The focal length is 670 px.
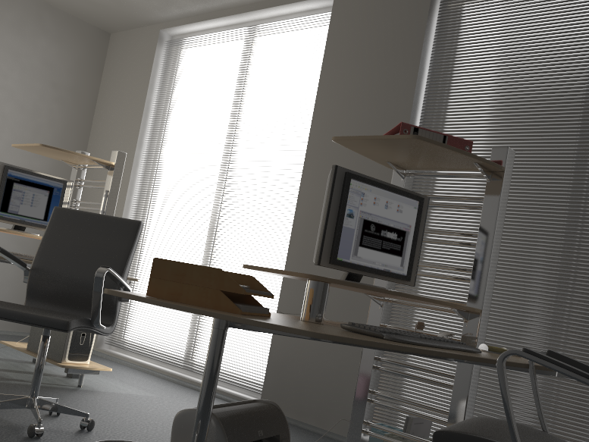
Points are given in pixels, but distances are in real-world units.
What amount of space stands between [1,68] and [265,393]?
368cm

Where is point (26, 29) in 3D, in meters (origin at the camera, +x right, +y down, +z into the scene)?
(-2.36, -1.69, 6.02)

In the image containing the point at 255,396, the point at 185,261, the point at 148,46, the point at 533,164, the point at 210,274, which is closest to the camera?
the point at 210,274

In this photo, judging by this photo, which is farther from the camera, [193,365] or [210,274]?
[193,365]

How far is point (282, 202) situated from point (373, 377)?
2053mm

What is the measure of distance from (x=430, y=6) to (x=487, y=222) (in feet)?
6.57

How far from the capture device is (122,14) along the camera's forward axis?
6073mm

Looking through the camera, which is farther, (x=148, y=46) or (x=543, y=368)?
(x=148, y=46)

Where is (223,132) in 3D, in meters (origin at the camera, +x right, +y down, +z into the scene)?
(-0.57, -0.71, 5.41)

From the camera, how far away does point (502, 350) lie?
2487 mm

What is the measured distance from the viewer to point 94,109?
258 inches

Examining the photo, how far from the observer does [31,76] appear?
608 cm

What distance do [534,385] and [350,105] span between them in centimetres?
276

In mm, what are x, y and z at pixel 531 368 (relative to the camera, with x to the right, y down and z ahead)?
(743, 463, 2083)

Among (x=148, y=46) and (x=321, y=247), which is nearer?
(x=321, y=247)

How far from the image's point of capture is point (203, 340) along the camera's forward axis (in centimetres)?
522

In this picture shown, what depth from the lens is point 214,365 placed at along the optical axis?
1.82 metres

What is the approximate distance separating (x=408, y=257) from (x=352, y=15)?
248 centimetres

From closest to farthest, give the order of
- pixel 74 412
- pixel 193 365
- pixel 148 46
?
pixel 74 412 → pixel 193 365 → pixel 148 46

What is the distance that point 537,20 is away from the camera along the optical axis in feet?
12.5

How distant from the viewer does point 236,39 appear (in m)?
5.67

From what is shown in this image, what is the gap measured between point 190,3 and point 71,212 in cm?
268

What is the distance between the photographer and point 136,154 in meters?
6.00
